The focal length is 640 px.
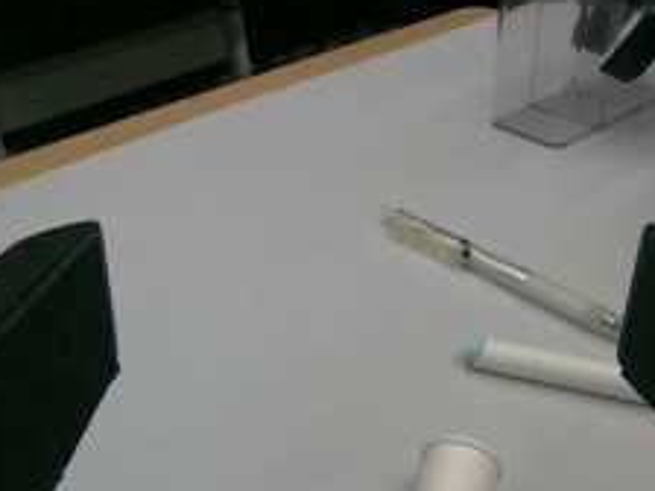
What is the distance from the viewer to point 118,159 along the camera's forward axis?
18.33 inches

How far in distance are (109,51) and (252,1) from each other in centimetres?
81.1

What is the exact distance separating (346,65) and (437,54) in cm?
9.1

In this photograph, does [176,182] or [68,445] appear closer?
[68,445]

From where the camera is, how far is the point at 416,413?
0.801 feet

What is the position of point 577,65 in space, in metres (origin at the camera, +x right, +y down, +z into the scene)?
(0.155, -0.111, 0.402)

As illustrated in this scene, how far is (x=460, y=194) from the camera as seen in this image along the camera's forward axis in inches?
14.94

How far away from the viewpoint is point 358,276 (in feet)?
1.054

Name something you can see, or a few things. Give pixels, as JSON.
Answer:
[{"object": "clear-barrelled pen", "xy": [498, 270]}]

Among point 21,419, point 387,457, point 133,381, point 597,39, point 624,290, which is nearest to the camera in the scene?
point 21,419

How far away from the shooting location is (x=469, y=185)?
0.387 m

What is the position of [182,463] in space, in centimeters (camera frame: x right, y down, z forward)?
(-5.4, 8.2, 23.3)

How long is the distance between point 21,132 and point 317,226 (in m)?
1.965

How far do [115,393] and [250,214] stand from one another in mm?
148

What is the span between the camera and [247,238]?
361mm

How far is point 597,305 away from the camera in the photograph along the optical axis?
273 mm

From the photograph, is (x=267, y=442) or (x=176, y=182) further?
(x=176, y=182)

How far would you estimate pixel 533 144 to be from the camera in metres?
0.426
